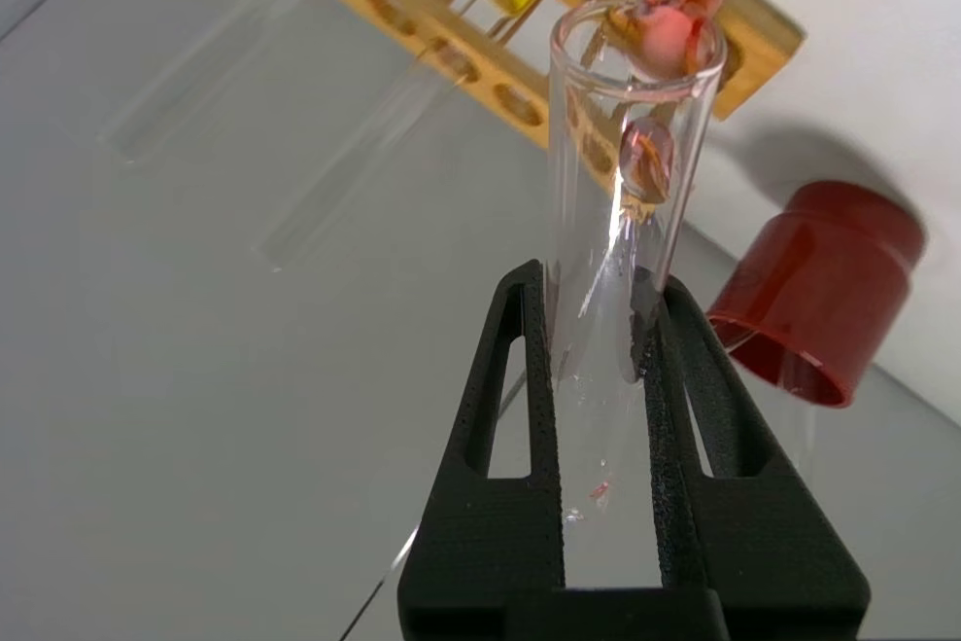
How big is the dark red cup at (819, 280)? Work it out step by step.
True span ≈ 11.3 cm
Endpoints: (766, 380), (869, 189)
Span in pixels = √((869 - 766)² + (380 - 189)²) = 217 px
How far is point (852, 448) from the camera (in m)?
0.473
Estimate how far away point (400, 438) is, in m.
0.432
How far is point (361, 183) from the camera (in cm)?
43.6
